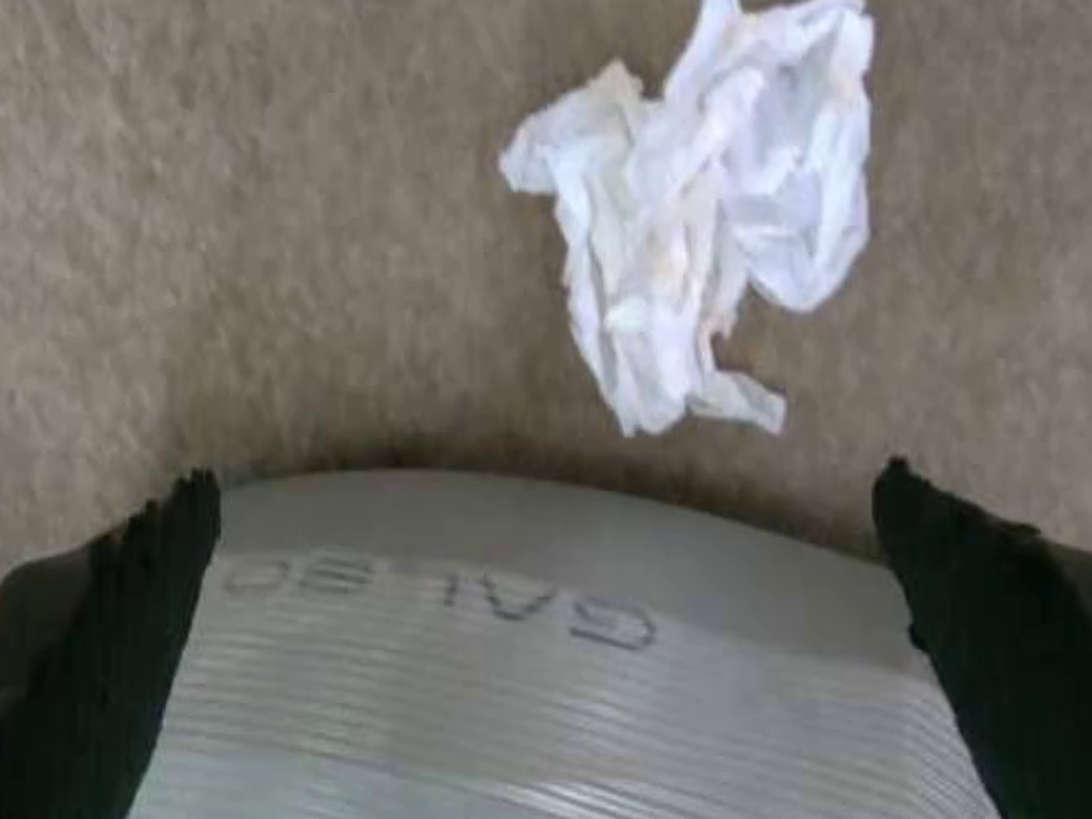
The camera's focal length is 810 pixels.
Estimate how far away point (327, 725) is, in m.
0.19
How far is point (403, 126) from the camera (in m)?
0.24
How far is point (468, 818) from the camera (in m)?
0.17
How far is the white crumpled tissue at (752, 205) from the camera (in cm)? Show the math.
Real size: about 8.2 cm
Opposite edges: (554, 200), (869, 209)
Size in the image = sqrt((869 - 554)^2 + (209 - 200)^2) = 315 px
Distance from the camera = focal length * real size / size in the image = 810 * 8.2 / 315 = 21.1 cm
